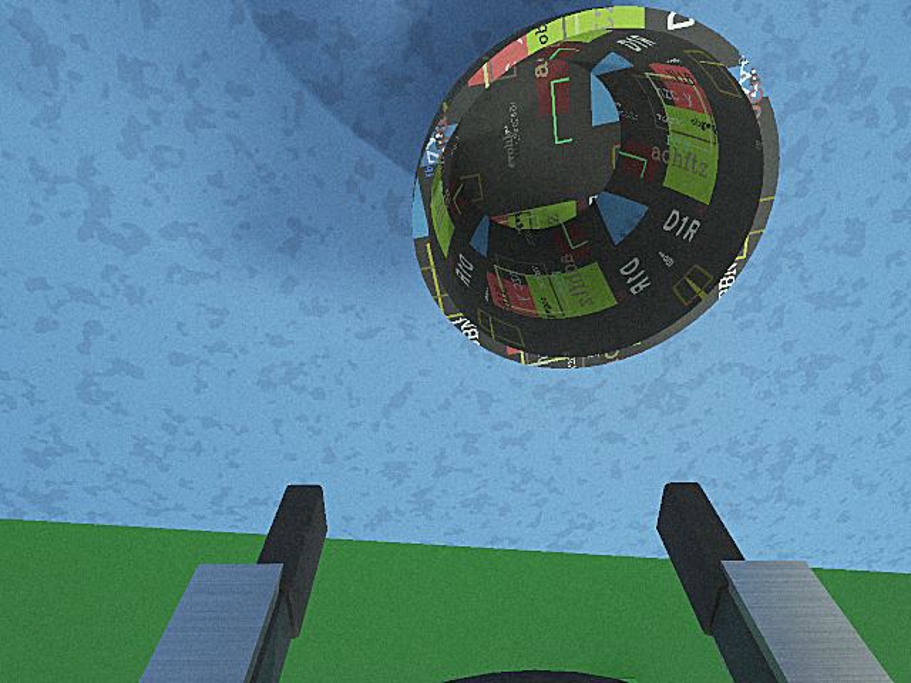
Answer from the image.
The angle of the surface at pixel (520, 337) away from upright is 4°.
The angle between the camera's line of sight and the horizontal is 56°.
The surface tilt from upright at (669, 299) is 5°.
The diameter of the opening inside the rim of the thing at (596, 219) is 0.086m.
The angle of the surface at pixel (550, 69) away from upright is 90°.
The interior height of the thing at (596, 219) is 0.064m.
